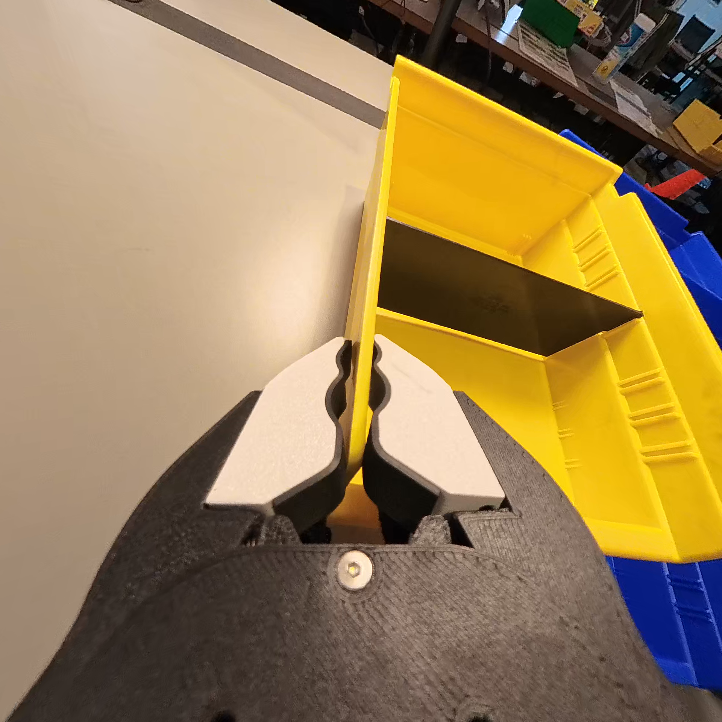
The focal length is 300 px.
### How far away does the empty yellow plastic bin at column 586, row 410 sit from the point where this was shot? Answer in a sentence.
Relative to the camera, the empty yellow plastic bin at column 586, row 410 sits at a depth of 228mm.

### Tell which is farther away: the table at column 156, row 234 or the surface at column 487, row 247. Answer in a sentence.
Between the table at column 156, row 234 and the surface at column 487, row 247, the one lying at greater depth is the surface at column 487, row 247.

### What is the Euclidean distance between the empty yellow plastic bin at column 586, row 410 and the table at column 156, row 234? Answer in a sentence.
The 3D distance between the empty yellow plastic bin at column 586, row 410 and the table at column 156, row 234 comes to 333mm.

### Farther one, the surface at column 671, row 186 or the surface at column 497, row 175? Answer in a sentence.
Of the surface at column 671, row 186 and the surface at column 497, row 175, the more remote from the camera is the surface at column 671, row 186.

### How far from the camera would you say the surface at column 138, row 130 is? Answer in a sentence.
The surface at column 138, row 130 is at a depth of 240mm.

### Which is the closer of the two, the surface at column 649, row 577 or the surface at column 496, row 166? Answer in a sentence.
For the surface at column 649, row 577 versus the surface at column 496, row 166, closer to the camera is the surface at column 496, row 166.

